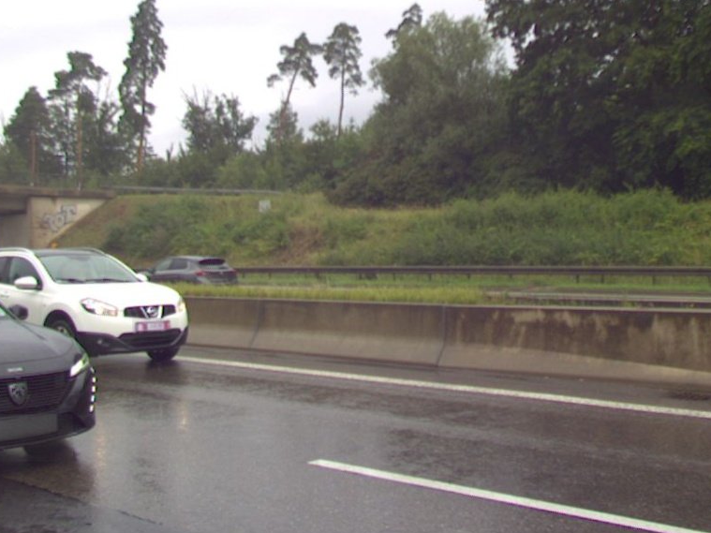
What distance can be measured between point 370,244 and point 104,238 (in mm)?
25965

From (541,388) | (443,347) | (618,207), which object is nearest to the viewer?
(541,388)

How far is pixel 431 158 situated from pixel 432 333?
44.5 m

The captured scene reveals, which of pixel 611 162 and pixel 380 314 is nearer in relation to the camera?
pixel 380 314

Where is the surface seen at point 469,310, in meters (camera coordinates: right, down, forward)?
(1.45, 0.54, 11.87)

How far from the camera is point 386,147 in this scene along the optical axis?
61.7 m

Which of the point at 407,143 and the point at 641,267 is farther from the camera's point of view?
the point at 407,143

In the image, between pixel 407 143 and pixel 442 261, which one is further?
pixel 407 143

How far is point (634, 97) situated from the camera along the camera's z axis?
4625 centimetres

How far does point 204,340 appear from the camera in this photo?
15.0 m

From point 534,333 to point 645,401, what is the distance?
1.62 meters

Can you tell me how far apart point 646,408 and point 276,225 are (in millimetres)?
45816

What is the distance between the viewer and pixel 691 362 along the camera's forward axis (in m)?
9.91

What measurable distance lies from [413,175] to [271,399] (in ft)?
145

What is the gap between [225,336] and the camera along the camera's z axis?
1471 cm

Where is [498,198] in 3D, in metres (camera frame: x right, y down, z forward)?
(8.28, -3.83, 53.69)

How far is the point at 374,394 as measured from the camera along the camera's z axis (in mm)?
12800

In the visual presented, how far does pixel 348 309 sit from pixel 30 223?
58680 millimetres

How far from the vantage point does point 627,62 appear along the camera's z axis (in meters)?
43.9

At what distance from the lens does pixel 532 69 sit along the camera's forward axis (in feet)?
161

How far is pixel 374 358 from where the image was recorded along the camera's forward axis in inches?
496

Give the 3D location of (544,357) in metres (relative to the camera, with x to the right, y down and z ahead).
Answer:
(2.22, 1.03, 11.01)

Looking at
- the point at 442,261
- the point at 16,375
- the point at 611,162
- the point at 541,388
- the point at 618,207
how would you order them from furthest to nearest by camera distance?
the point at 611,162 > the point at 442,261 > the point at 618,207 > the point at 541,388 > the point at 16,375
